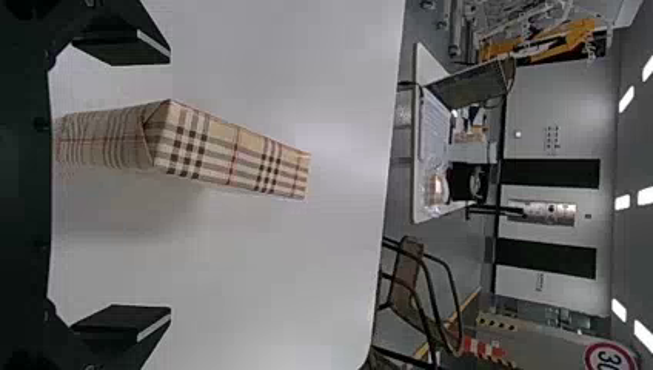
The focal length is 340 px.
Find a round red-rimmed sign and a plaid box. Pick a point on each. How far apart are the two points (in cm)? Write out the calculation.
Round red-rimmed sign: pixel (604, 353), depth: about 346.7 cm
Plaid box: pixel (162, 136), depth: about 13.5 cm
Offset across the image: about 342.9 cm
Depth offset = 346.7 - 13.5 = 333.2 cm
Total distance = sqrt(offset across the image^2 + depth offset^2) = sqrt(342.9^2 + 333.2^2) = 478.1 cm
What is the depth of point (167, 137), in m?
0.137
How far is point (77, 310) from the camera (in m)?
0.201
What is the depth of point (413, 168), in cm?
107.9
